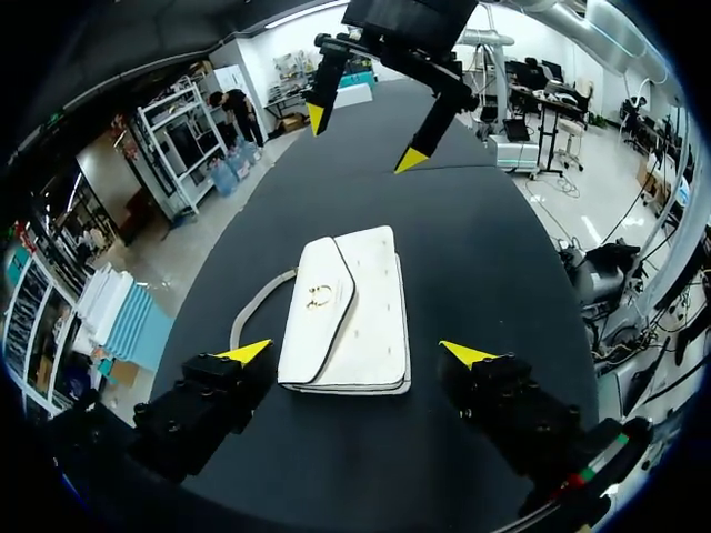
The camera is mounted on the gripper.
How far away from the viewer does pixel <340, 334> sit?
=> 22.5 centimetres
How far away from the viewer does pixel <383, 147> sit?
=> 63.8 centimetres
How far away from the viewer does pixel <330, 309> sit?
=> 24.6 centimetres
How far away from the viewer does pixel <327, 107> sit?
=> 18.8 centimetres
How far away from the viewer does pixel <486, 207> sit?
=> 37.5 centimetres
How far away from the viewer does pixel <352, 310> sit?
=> 23.9 centimetres
